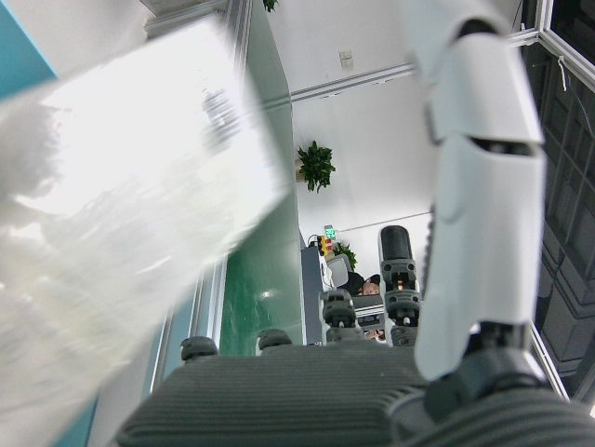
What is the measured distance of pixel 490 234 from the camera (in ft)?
0.269

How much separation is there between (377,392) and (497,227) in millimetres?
40

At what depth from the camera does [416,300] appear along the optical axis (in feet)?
0.716

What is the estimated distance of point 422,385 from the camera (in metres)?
0.089

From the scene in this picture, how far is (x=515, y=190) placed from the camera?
0.266 feet

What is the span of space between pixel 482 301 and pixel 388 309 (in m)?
0.147

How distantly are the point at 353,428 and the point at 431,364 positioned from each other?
0.87 inches

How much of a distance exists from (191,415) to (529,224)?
7.4 cm

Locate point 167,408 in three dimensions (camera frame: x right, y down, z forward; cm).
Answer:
(-2.5, 3.5, 8.4)

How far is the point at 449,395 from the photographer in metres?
0.081

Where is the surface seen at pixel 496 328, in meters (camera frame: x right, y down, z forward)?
(0.038, 0.020, 0.083)

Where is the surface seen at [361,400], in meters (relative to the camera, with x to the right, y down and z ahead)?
(0.012, 0.034, 0.084)

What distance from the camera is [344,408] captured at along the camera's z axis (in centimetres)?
8.2

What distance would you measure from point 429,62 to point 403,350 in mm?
68

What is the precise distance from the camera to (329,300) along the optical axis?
25.3 cm

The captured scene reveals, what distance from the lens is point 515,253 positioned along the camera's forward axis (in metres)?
0.082

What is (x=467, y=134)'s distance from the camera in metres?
0.085
